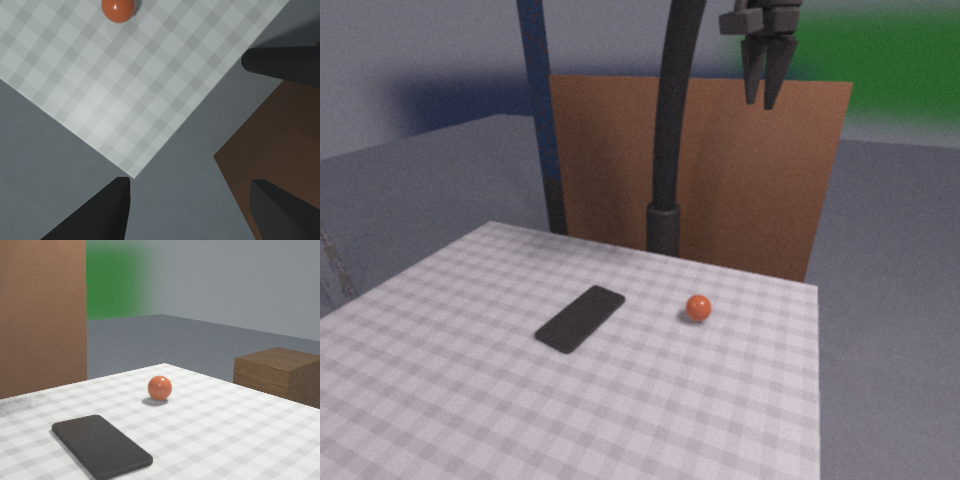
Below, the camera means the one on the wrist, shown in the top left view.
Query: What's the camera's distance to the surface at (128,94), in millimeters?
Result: Estimated at 409 mm.
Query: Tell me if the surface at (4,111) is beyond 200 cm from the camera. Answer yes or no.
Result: No
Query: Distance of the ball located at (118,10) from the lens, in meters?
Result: Approximately 0.344 m.
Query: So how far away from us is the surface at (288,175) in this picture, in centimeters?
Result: Roughly 70.3 cm from the viewpoint.
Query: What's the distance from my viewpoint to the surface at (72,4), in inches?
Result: About 15.0 in.
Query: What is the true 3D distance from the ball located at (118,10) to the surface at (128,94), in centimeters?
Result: It comes to 11.5 cm.
